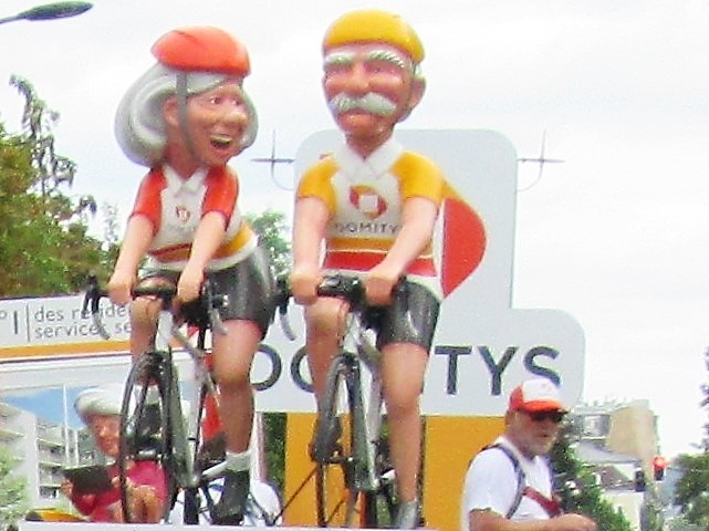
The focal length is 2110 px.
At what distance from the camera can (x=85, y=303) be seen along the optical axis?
22.5ft

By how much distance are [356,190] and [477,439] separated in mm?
5217

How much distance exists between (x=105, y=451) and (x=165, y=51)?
1790 millimetres

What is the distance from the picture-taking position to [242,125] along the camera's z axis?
682 cm

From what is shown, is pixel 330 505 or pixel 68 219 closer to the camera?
pixel 330 505

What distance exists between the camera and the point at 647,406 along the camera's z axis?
13227 mm

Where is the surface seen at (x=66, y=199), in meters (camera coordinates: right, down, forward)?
(-4.00, -0.91, 29.36)

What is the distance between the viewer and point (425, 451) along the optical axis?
1158 cm

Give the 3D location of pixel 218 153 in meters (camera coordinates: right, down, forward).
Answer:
(-0.44, -0.36, 6.79)

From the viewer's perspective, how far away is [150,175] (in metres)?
6.90

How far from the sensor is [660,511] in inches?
651

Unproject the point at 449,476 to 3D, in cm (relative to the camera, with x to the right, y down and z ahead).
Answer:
(52, 116, 1166)

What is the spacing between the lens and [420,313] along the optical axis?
22.3ft

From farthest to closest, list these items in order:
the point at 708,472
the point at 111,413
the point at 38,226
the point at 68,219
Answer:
the point at 708,472, the point at 68,219, the point at 38,226, the point at 111,413

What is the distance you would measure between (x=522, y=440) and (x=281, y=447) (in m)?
12.5

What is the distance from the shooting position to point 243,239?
696 cm

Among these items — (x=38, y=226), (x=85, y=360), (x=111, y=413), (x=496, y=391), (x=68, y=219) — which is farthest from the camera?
(x=68, y=219)

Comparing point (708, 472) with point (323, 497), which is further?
point (708, 472)

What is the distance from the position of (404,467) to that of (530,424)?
0.44m

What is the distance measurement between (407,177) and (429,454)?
5184 mm

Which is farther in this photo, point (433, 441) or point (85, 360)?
point (85, 360)

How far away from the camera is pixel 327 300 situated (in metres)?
6.68

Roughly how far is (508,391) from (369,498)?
16.4ft
